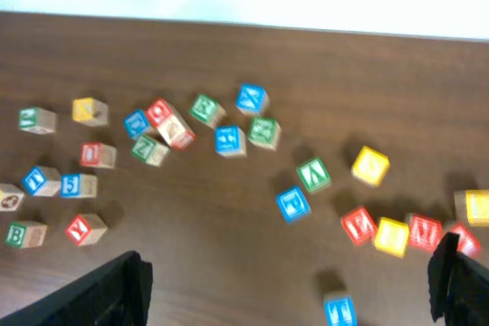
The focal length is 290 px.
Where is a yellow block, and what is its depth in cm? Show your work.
Pixel: (391, 239)
Edge pixels: (387, 253), (397, 221)
Span in the image = sqrt((397 - 387)**2 + (253 - 221)**2) = 34 px
True span ~ 3.6 cm
Depth = focal length * true span / span in the image = 290 * 3.6 / 34 = 30.7 cm
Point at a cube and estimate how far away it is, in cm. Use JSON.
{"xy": [37, 119], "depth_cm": 42.3}
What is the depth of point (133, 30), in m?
0.449
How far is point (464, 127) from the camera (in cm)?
34.9
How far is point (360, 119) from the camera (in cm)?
37.1
